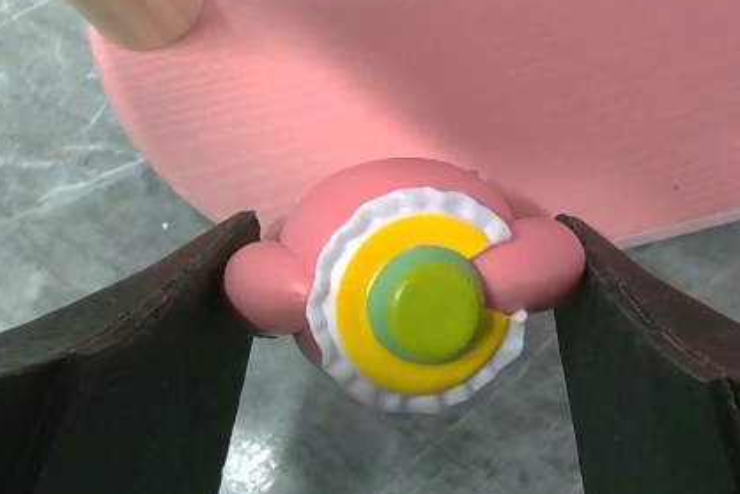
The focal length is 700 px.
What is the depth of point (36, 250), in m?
0.191
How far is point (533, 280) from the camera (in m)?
0.103
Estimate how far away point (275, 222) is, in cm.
15.9
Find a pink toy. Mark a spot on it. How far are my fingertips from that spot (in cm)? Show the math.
Where the fingertips would meet: pixel (404, 233), depth ≈ 14.9 cm
Pink toy: pixel (402, 273), depth ≈ 9.4 cm
Forward = object depth - fingertip depth = 9.4 - 14.9 = -5.5 cm
Right of the fingertips ≈ 0.2 cm
Down from the fingertips ≈ -0.1 cm
Straight-line distance = sqrt(forward^2 + right^2 + down^2) = sqrt((-5.5)^2 + 0.2^2 + (-0.1)^2) = 5.5 cm
